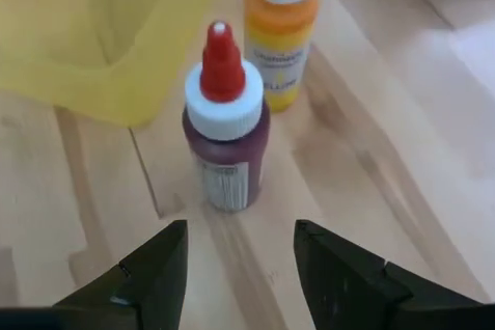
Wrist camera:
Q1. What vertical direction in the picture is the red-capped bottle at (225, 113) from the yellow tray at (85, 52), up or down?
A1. down

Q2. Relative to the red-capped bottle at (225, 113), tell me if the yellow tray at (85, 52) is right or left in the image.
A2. left

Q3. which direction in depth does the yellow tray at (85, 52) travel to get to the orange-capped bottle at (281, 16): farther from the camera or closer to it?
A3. closer

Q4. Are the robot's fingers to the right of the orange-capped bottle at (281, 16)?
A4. No.

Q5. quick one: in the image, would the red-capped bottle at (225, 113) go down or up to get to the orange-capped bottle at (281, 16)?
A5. up

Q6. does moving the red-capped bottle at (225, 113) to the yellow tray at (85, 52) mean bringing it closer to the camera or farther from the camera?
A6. farther

